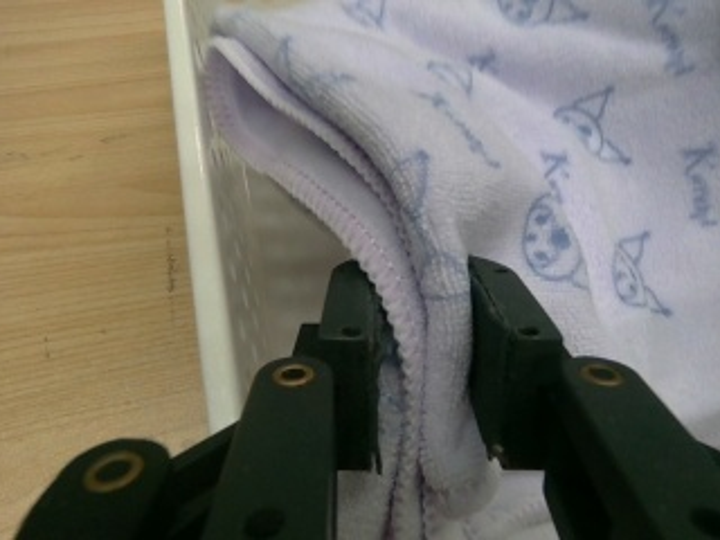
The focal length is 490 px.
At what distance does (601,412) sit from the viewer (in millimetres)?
62

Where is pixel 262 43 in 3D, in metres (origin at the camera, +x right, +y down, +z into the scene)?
(-0.019, -0.044, 0.096)

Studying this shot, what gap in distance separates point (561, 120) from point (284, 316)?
118 millimetres

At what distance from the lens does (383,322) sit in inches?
3.61

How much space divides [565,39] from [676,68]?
0.122 ft

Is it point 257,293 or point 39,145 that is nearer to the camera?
point 257,293

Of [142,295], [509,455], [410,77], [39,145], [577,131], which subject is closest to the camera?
[509,455]

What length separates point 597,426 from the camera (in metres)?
0.059

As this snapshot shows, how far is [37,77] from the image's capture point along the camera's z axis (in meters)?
0.235

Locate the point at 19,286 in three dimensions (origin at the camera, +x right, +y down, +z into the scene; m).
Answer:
(-0.126, 0.006, 0.181)

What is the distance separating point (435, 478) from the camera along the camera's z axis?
0.292 feet

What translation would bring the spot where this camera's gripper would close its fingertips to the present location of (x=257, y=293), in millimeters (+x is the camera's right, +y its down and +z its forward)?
(-49, 1, 67)

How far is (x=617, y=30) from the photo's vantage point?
157mm

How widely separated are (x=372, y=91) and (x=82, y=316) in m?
0.142

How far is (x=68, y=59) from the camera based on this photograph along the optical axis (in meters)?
0.242

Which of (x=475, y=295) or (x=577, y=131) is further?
(x=577, y=131)

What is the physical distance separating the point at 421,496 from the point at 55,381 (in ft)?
0.445

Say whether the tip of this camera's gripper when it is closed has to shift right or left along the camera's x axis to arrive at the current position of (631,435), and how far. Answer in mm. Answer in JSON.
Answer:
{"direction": "right", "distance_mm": 21}

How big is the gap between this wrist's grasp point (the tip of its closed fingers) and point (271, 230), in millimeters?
97

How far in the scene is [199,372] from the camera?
6.68 inches

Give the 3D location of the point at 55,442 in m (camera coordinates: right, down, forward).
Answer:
(-0.097, 0.055, 0.156)

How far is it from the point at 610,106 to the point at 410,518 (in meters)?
0.144

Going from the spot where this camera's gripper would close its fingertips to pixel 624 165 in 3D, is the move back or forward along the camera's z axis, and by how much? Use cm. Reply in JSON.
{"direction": "forward", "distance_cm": 4.7}

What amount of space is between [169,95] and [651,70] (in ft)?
0.666

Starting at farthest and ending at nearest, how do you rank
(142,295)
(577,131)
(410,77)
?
(142,295) → (577,131) → (410,77)

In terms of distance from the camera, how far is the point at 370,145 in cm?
8.9
